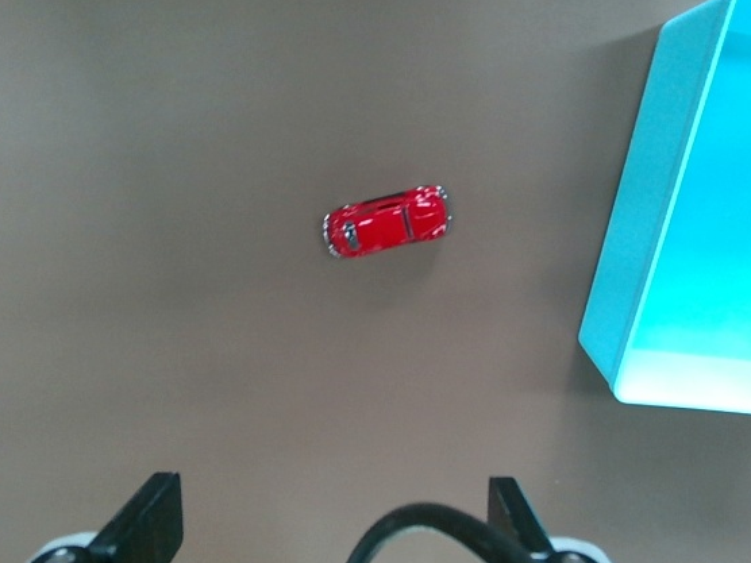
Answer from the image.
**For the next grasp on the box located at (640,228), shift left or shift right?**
right

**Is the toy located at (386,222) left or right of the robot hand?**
right

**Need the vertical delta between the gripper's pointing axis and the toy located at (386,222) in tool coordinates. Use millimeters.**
up by 88

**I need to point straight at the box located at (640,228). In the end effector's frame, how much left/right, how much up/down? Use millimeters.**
right by 207 / up by 83

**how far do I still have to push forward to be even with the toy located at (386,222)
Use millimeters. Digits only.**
229

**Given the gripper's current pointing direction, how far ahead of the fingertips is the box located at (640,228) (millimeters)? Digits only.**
223

